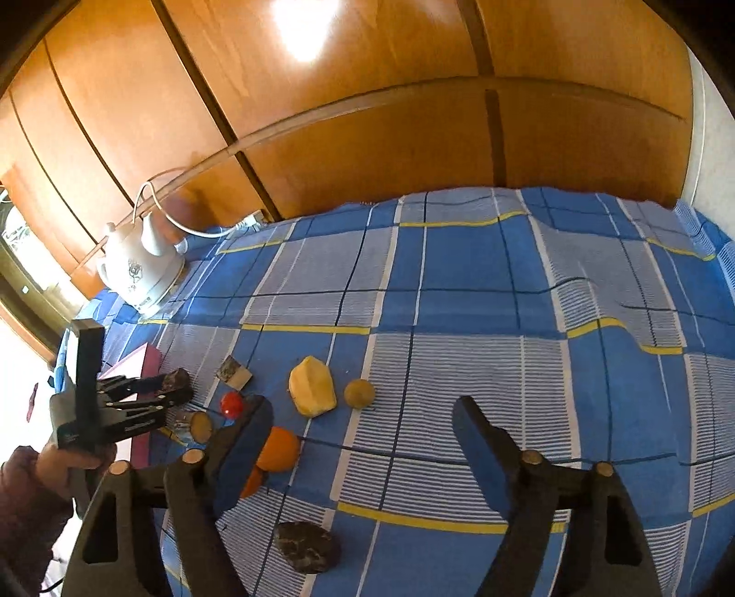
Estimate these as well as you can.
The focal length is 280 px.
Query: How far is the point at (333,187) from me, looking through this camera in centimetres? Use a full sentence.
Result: From the lens, the point at (333,187) is about 40.9 cm away.
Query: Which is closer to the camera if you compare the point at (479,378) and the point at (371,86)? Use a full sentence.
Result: Comparing how far the point at (479,378) and the point at (371,86) are from the camera, the nearer is the point at (479,378).
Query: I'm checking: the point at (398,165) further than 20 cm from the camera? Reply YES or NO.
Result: YES
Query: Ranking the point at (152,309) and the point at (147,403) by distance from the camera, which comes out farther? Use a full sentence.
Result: Out of the point at (152,309) and the point at (147,403), the one further from the camera is the point at (152,309).
